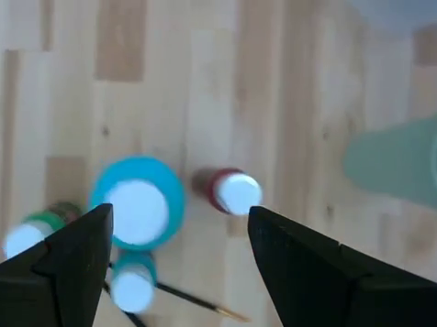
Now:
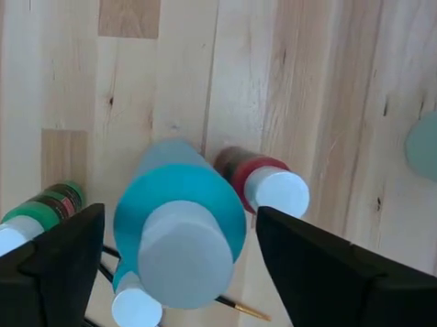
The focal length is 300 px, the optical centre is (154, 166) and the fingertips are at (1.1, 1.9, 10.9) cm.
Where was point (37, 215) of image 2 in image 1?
[48, 218]
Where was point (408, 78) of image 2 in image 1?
[338, 110]
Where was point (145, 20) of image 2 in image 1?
[133, 67]
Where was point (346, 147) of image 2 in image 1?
[298, 167]
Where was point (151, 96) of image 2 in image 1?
[138, 127]
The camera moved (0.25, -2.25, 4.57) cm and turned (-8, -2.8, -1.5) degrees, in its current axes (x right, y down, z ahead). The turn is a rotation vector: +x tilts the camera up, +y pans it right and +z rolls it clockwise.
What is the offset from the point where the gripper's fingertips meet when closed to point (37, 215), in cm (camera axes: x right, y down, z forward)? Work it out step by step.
In image 1: (48, 218)
Lens distortion: small
Without the rotation = (48, 218) rotated by (8, 2.8, 1.5) degrees = (65, 173)
Parallax in y = 173 - 215 = -42 px
Pixels from centre = 173 - 166 = 7 px
Depth = (focal length * move down - pixels from centre * move ahead) / parallax = (300 * (-2.25) - 7 * 4.57) / (-42) = (-675 - 31.99) / (-42) = -706.99 / (-42) = 16.8 cm
Right of the camera = (x - centre x) * depth / focal length = (37 - 154) * 16.8 / 300 = -6.6 cm
Down from the camera = (y - centre y) * depth / focal length = (215 - 166) * 16.8 / 300 = 2.7 cm
Offset = (right, down, depth) - fingertips = (-6.6, 2.7, 16.8) - (1.1, 1.9, 10.9) = (-7.7, 0.8, 5.9) cm
Would the fingertips close on that exact spot? no
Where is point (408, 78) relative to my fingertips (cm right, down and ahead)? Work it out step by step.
In image 1: (338, 110)
Lens distortion: small
Without the rotation = (338, 110) rotated by (8, 2.8, 1.5) degrees = (368, 68)
Parallax in x = 368 - 408 = -40 px
Pixels from centre = 368 - 154 = 214 px
Depth = (focal length * move right - pixels from centre * move ahead) / parallax = (300 * 0.25 - 214 * 4.57) / (-40) = (75 - 977.98) / (-40) = -902.98 / (-40) = 22.6 cm
Right of the camera: about 19.4 cm
Down from the camera: about -6.8 cm
Offset = (right, down, depth) - fingertips = (19.4, -6.8, 22.6) - (1.1, 1.9, 10.9) = (18.3, -8.7, 11.7) cm
Would the fingertips close on that exact spot? no
